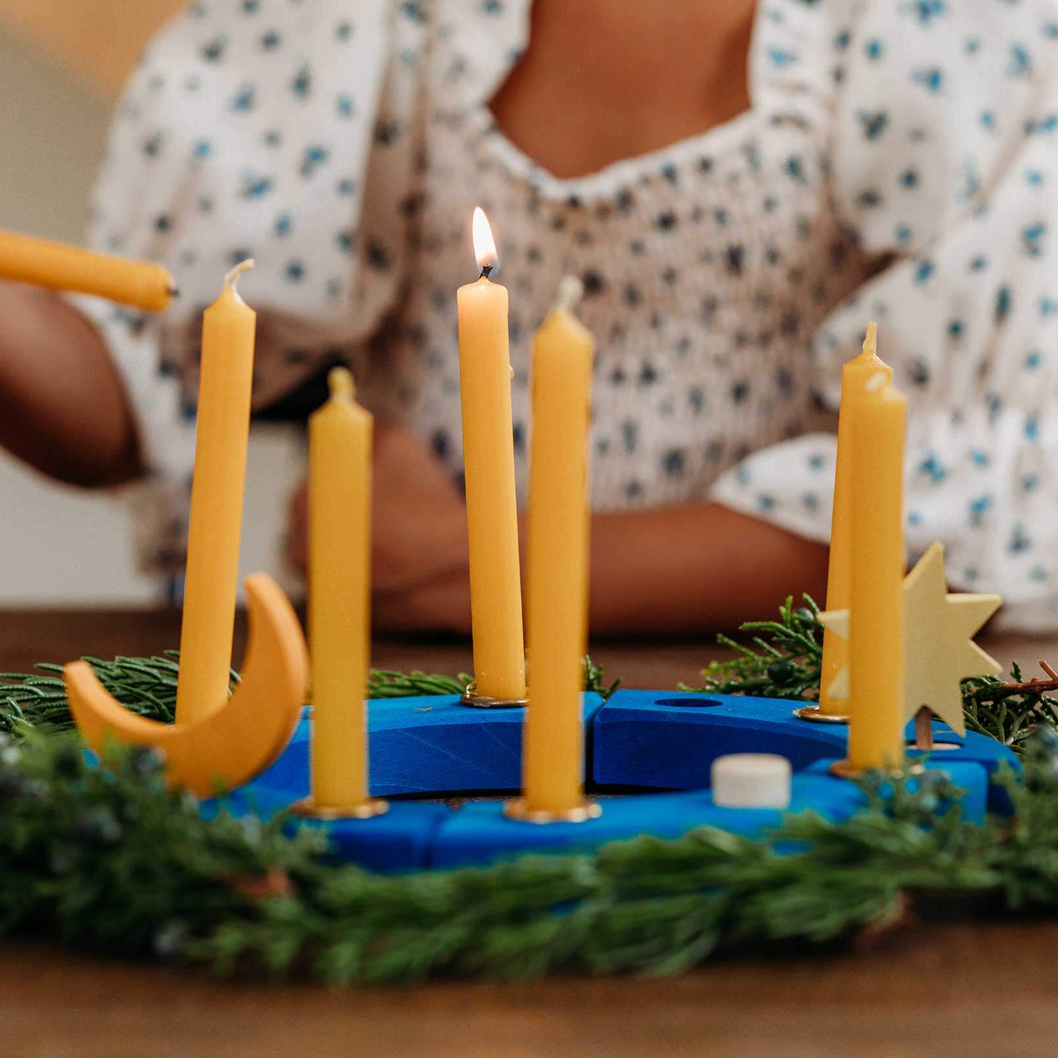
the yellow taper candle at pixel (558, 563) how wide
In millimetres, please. The real-world width of the yellow taper candle at pixel (558, 563) is close to 13 mm.
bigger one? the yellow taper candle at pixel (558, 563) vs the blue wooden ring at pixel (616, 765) Looking at the yellow taper candle at pixel (558, 563) and the blue wooden ring at pixel (616, 765), the one that is larger in reality is the blue wooden ring.
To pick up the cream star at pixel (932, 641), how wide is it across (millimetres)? For the cream star at pixel (932, 641), the width is 45 mm.
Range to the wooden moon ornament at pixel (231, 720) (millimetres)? From the look of it, the wooden moon ornament at pixel (231, 720) is 552 mm from the camera.
